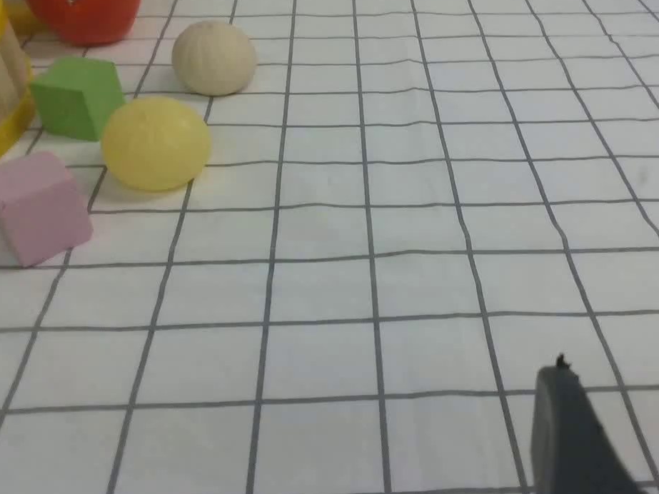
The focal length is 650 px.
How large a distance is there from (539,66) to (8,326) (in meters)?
0.36

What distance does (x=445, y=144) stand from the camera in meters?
0.38

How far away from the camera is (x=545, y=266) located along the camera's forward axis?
0.985 feet

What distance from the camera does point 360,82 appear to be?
0.44 meters

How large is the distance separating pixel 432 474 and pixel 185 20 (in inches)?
16.17

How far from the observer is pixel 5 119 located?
0.39m

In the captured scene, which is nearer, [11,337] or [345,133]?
[11,337]

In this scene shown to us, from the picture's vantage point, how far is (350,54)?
1.531 ft

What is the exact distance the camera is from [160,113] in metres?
0.34

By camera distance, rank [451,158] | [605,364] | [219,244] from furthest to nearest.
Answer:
[451,158], [219,244], [605,364]

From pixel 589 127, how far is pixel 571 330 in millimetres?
168

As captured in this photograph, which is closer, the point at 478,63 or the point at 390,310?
the point at 390,310

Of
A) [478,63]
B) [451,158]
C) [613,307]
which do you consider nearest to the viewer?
[613,307]

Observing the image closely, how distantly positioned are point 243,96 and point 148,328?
196mm

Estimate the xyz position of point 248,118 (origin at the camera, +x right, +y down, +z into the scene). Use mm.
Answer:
(-50, -80, 406)

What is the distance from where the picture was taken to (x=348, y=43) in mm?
479

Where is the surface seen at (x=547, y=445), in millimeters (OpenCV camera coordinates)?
(30, 28, 88)

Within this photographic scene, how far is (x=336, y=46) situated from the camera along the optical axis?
0.48m

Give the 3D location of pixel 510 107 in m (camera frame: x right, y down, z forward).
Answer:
(0.115, -0.089, 0.407)

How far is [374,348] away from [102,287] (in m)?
0.13

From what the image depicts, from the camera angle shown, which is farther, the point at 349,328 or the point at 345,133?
the point at 345,133

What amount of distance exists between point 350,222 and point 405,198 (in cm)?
3.5

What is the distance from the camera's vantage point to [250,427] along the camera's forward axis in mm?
245
